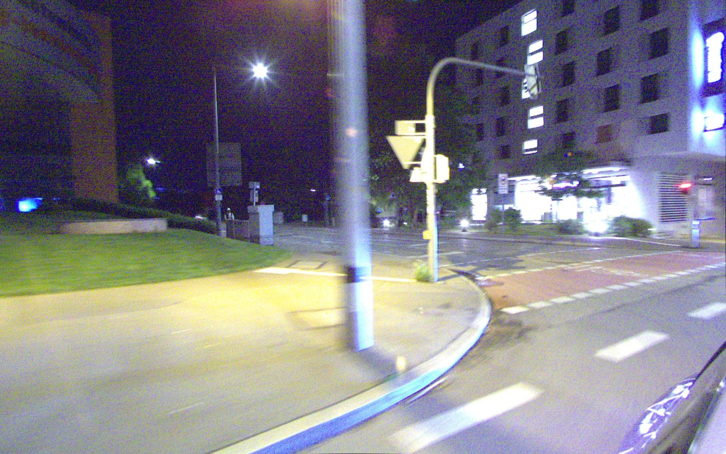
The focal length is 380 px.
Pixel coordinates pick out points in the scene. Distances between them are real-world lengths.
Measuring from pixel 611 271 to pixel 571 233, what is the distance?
1265cm

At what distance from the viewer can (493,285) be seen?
27.8 feet

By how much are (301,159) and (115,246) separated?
4334cm

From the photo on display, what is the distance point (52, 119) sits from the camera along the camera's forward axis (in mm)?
39665

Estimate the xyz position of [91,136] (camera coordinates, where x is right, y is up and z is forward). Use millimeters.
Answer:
(-24219, 7538, 34061)

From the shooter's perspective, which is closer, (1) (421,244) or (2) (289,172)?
(1) (421,244)

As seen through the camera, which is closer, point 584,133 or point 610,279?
point 610,279

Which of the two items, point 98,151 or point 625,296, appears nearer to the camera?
point 625,296

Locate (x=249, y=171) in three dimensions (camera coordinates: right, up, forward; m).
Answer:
(-17.97, 8.22, 62.19)

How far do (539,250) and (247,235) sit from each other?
13.6 metres

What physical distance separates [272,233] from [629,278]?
1419 cm

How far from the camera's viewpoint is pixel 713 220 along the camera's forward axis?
3112 centimetres

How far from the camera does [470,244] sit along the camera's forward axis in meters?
18.1

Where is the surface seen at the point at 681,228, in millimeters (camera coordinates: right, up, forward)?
(21761, -371, 25300)

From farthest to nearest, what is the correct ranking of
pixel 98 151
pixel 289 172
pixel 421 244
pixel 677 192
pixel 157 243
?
pixel 289 172, pixel 98 151, pixel 677 192, pixel 421 244, pixel 157 243

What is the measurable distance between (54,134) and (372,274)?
54.1 meters

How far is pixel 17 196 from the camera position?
75158 mm

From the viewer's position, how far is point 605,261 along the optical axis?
11.9m

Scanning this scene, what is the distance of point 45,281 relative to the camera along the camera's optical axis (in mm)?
6871

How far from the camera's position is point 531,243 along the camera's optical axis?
60.4 feet

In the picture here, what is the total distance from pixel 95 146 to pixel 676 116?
46.3 meters

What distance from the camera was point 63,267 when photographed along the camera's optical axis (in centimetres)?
767

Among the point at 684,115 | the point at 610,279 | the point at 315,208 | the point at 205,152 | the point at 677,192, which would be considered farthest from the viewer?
the point at 315,208
